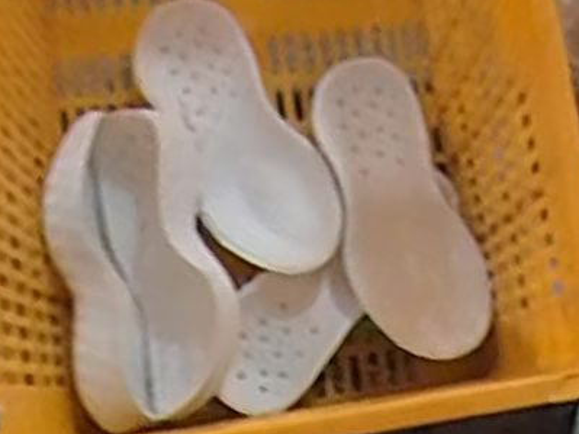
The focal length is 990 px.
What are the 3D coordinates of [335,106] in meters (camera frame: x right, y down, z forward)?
(0.052, -0.122, 1.093)

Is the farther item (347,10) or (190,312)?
(347,10)

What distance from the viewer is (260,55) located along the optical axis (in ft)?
3.827

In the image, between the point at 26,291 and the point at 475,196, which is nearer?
the point at 26,291

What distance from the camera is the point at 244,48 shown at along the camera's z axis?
3.658 feet

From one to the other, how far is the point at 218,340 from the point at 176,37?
34.6cm

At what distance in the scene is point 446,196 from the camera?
1.060 m

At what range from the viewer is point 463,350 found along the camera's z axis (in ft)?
3.323

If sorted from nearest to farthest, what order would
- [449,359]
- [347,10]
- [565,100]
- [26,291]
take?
[565,100] < [26,291] < [449,359] < [347,10]

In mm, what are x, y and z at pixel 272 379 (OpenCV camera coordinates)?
(-17, 172, 1054)

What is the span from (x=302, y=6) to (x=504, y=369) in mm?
503

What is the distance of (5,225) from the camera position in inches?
34.82

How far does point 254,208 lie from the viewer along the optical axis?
1071 mm

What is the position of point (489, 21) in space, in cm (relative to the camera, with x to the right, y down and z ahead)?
(18.6, -18.3, 90.6)

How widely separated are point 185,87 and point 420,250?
31.7 cm

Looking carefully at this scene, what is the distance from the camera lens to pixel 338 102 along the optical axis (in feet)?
3.576

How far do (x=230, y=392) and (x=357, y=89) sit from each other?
13.99 inches

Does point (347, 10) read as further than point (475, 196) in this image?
Yes

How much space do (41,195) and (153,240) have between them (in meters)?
0.116

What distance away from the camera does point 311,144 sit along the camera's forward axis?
107.7 centimetres

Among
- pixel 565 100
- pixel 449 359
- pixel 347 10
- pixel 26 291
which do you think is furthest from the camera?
pixel 347 10

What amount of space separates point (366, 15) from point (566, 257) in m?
0.523

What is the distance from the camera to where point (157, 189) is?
102.0 centimetres
